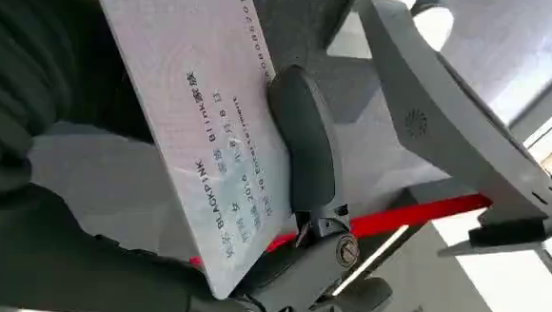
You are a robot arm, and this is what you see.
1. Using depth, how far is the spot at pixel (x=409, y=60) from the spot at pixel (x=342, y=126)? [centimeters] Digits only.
82
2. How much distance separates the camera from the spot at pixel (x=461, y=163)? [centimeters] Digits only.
119
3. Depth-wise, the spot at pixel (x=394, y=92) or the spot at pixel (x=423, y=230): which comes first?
spot at pixel (x=394, y=92)
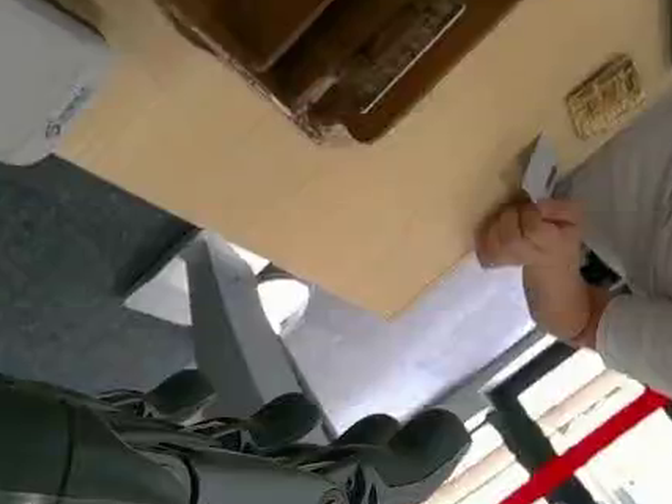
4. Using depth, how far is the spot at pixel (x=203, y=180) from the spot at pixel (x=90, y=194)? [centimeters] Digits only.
106
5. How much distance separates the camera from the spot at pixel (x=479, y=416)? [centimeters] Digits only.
386
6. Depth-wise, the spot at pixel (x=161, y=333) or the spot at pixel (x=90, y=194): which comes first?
spot at pixel (x=90, y=194)
